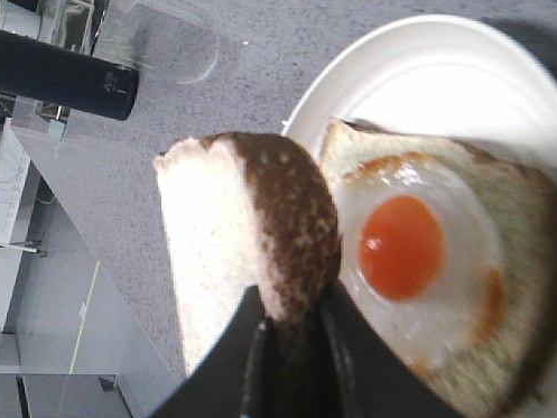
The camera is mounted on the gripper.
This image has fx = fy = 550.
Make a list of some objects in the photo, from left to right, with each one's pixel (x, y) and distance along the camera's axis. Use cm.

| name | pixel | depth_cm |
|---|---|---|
| toasted bread slice | [240, 211] | 11.3 |
| fried egg | [421, 262] | 20.3 |

